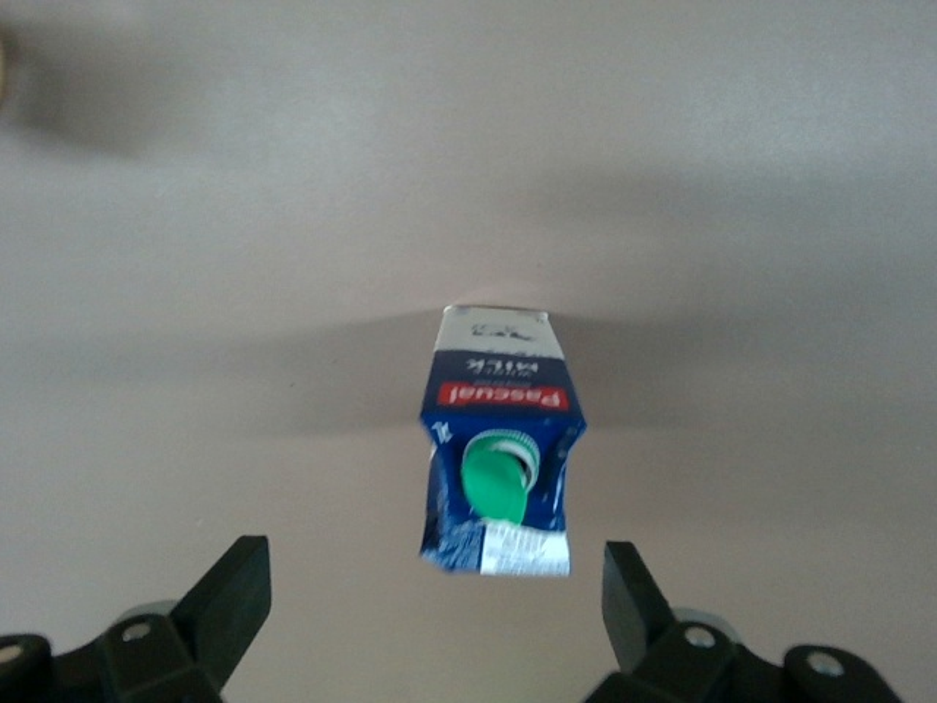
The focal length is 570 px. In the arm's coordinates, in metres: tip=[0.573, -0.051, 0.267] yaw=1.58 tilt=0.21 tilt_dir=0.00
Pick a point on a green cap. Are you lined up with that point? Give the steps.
Green cap: pixel (502, 457)
Going straight down, the gripper lands at: (448, 453)
Error right in the image: about 0.022 m
Error up in the image: about 0.003 m
Image right, in the arm's axes = (cos(yaw), sin(yaw)) = (cos(1.58), sin(1.58)) = (-0.009, 1.000)
Image up, in the arm's axes = (-sin(yaw), cos(yaw)) = (-1.000, -0.009)
Move = error right * image right + error up * image up = 0.022 * (-0.009, 1.000) + 0.003 * (-1.000, -0.009) = (-0.003, 0.022) m
Goal = tip + move = (0.573, -0.051) + (-0.003, 0.022) = (0.570, -0.029) m
Length of the move = sqrt((-0.003)^2 + 0.022^2) = 0.022 m
Lined up (within 0.02 m)? 0.022 >= 0.02, so no
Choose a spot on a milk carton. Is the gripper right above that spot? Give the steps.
Milk carton: pixel (502, 418)
Going straight down, the gripper lands at: (448, 453)
Error right in the image: about 0.023 m
Error up in the image: about 0.014 m
Image right, in the arm's axes = (cos(yaw), sin(yaw)) = (cos(1.58), sin(1.58)) = (-0.009, 1.000)
Image up, in the arm's axes = (-sin(yaw), cos(yaw)) = (-1.000, -0.009)
Move = error right * image right + error up * image up = 0.023 * (-0.009, 1.000) + 0.014 * (-1.000, -0.009) = (-0.014, 0.023) m
Goal = tip + move = (0.573, -0.051) + (-0.014, 0.023) = (0.559, -0.028) m
Length of the move = sqrt((-0.014)^2 + 0.023^2) = 0.027 m
Lined up (within 0.02 m)? 0.027 >= 0.02, so no
